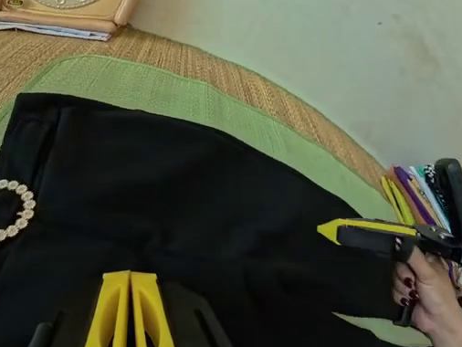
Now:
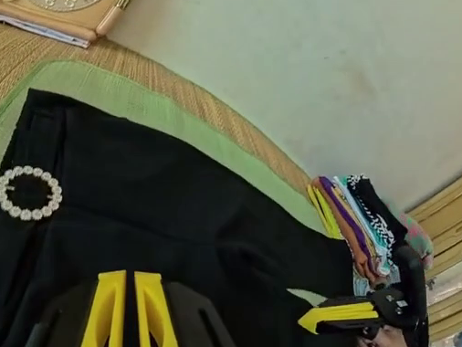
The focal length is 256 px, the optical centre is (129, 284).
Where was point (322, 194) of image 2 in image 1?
[398, 186]
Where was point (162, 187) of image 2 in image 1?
[178, 190]
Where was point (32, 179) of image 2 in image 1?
[4, 194]
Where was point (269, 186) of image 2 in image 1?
[334, 180]
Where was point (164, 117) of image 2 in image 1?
[196, 104]
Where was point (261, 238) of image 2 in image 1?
[320, 248]
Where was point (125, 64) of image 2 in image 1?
[152, 52]
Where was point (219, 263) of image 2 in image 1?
[247, 290]
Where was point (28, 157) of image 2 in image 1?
[6, 169]
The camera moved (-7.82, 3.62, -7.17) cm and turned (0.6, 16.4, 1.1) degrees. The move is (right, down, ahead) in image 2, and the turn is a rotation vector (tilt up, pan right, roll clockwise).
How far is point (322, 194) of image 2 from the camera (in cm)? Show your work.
Same point in image 1: (398, 186)
Lens distortion: too large to triangulate
Estimated depth ≈ 86.3 cm
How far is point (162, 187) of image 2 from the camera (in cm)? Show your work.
Same point in image 1: (178, 190)
Lens distortion: small
Corrected for the turn = (178, 190) rotated by (-0.6, -16.4, -1.1) degrees = (102, 194)
Parallax in x = 102 - 162 = -60 px
Pixels from centre = 102 - 129 = -27 px
Depth = (focal length × move right - pixels from centre × move ahead) / parallax = (256 × (-7.82) - (-27) × (-7.17)) / (-60) = (-2001.92 - 193.59) / (-60) = -2195.51 / (-60) = 36.6 cm
